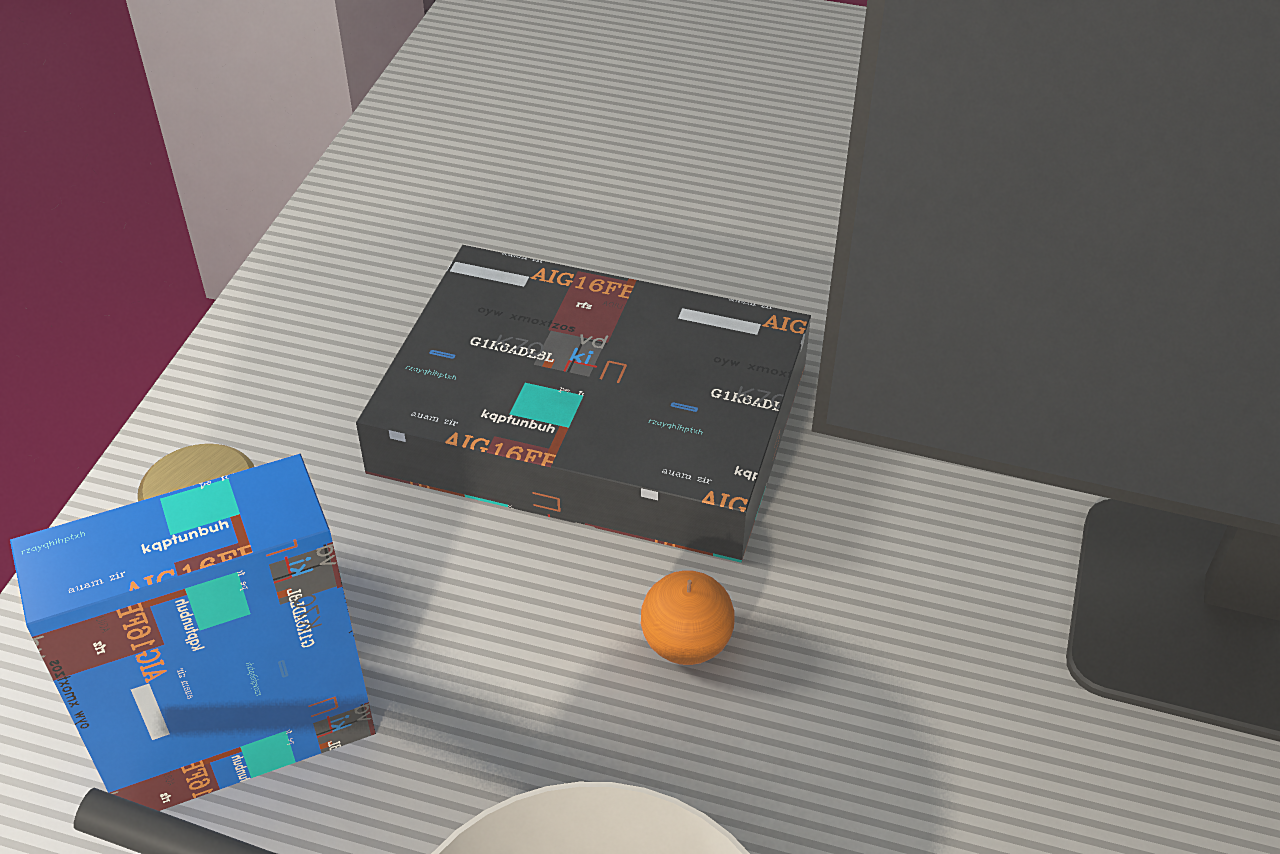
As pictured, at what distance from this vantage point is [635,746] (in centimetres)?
93.6

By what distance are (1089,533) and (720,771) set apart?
1.054 ft

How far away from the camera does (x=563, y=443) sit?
3.405 feet

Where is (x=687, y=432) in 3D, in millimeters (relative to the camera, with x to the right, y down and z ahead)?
(33, 4, 1046)

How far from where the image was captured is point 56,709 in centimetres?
95.2

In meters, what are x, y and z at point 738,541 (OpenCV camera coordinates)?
(0.067, 0.078, 1.020)

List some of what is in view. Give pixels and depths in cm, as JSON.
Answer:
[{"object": "box", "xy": [590, 400], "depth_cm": 106.7}]

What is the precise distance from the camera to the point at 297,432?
1120mm

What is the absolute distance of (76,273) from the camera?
2374 millimetres

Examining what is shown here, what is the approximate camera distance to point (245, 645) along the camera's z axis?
0.830 metres

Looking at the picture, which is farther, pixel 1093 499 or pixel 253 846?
pixel 1093 499

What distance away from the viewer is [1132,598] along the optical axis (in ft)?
3.298

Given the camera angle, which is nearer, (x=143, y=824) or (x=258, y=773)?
(x=143, y=824)

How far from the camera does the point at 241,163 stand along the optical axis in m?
2.104

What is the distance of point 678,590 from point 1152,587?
0.328 metres

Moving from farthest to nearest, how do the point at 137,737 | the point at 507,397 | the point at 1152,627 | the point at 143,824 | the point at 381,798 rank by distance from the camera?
the point at 507,397 > the point at 1152,627 > the point at 381,798 > the point at 137,737 > the point at 143,824

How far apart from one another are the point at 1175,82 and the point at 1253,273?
126mm

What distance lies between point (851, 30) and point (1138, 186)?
0.774 meters
